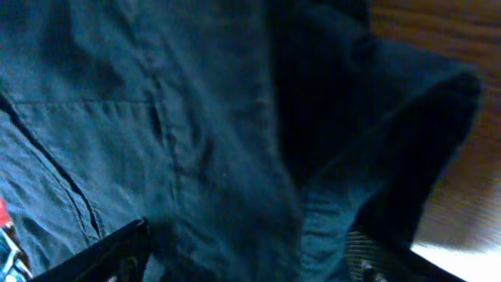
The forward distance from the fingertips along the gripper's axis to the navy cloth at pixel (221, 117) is 20 millimeters.
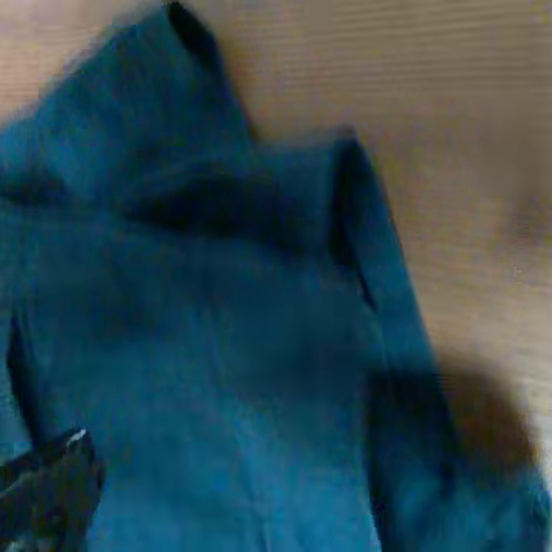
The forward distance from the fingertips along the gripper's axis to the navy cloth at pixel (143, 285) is 79 millimeters.
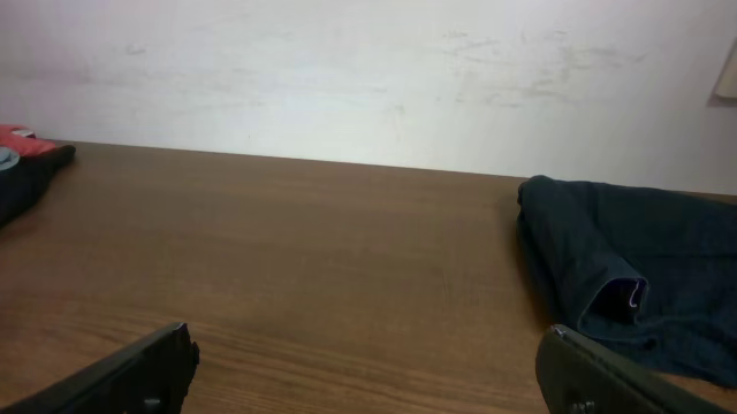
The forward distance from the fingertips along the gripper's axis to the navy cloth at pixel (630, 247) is 237 millimeters.
